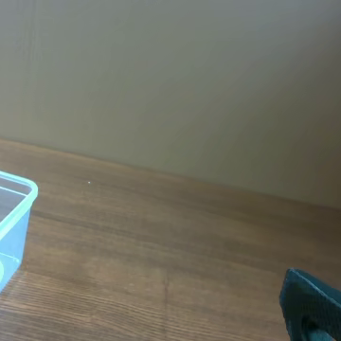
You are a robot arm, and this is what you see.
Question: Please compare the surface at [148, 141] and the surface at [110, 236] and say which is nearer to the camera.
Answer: surface at [110, 236]

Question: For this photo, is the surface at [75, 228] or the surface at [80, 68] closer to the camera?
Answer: surface at [75, 228]

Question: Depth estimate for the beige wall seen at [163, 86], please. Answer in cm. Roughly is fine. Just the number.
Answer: 58

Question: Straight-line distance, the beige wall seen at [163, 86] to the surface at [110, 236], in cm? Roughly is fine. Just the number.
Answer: 31

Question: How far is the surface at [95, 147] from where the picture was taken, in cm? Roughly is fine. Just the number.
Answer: 62

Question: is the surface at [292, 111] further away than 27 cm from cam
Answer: Yes

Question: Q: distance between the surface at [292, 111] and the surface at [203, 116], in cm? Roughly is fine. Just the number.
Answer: 17

